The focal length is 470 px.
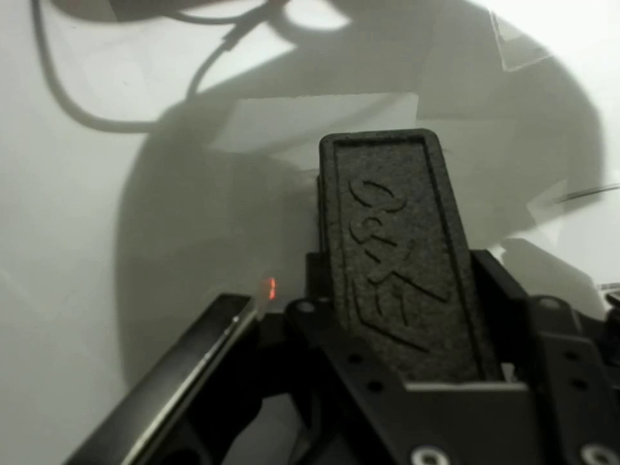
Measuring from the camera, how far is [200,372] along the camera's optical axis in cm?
9.6

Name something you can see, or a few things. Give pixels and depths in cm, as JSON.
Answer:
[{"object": "dark eraser", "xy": [393, 227], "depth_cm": 16.4}]

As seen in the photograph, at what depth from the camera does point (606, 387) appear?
0.280 ft

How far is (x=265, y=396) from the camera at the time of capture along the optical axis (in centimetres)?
12.0

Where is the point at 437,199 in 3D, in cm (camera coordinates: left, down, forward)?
(-4.6, -1.2, 17.1)

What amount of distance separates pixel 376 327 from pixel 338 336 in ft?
0.141

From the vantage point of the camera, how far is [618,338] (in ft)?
0.377

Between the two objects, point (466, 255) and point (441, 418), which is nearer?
point (441, 418)

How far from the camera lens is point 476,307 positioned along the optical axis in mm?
142

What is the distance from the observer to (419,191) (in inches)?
6.85

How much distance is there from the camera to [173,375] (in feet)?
0.313

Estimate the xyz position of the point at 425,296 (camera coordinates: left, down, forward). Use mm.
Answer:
(-37, 20, 148)

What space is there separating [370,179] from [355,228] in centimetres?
2.4

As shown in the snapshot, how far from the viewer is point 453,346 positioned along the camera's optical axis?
13.9 centimetres

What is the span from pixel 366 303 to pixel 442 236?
0.038 m

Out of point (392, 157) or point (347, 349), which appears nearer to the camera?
point (347, 349)

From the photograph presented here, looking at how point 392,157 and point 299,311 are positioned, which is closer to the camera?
point 299,311

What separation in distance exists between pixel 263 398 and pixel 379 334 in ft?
0.135
